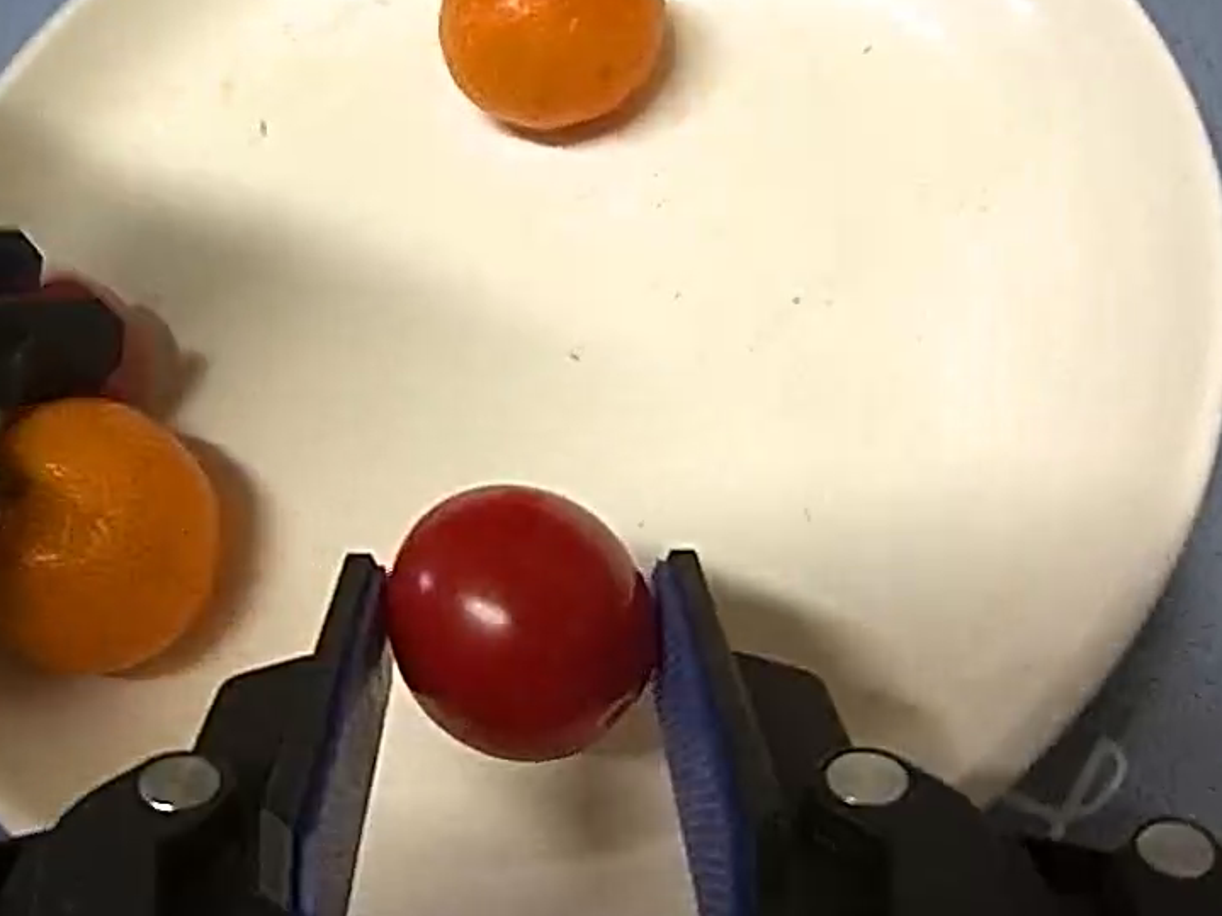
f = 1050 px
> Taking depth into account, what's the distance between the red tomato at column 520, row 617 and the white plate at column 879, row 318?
Roughly 93 mm.
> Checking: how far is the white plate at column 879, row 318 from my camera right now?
Roughly 170 mm.
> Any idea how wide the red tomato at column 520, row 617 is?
Roughly 31 mm.
